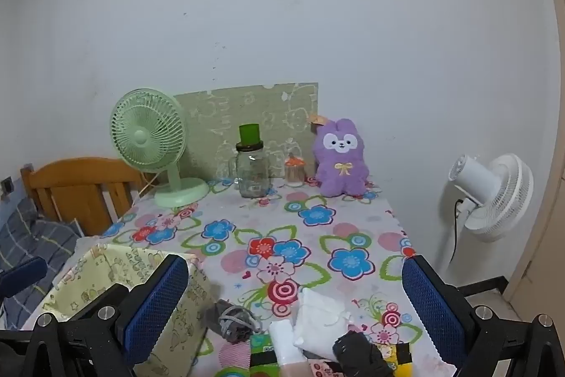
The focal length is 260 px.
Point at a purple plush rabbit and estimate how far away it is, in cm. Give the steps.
Pixel: (342, 171)
Endpoints: (316, 160), (362, 156)
Size in pixels = √((362 − 316)² + (160 − 156)²) = 46 px
True size ≈ 12.2 cm
Depth = focal length × true size / size in pixels = 260 × 12.2 / 46 = 69.0 cm
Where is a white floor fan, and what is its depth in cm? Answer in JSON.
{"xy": [499, 190], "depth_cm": 57.1}
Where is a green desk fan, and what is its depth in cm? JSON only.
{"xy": [147, 120], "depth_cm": 50.9}
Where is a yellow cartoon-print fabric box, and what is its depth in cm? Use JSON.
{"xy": [106, 265], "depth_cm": 31.8}
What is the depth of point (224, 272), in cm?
41.2
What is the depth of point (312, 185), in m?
0.731
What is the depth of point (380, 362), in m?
0.201
